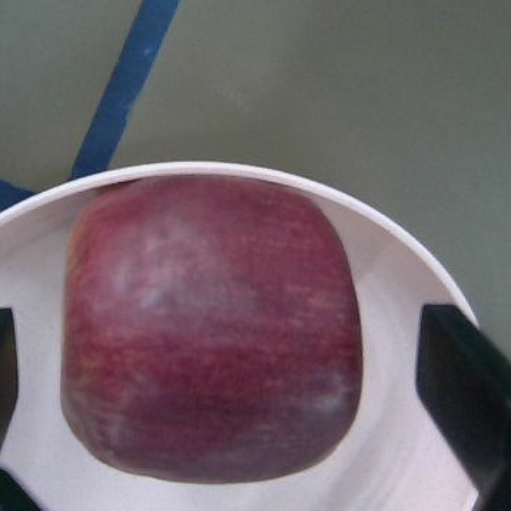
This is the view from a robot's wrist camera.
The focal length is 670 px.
(1) What's the camera's distance to the plate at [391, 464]? A rough figure will do.
Solution: 0.23 m
(2) What's the camera's distance to the dark red apple? A rough figure will do.
Solution: 0.13 m
(3) Tell me whether the plate is left or right of the end effector.
Solution: right
(4) What vertical correction in the tool frame aligns the tool tip with the plate? A rough figure will do.
Solution: down: 0.08 m
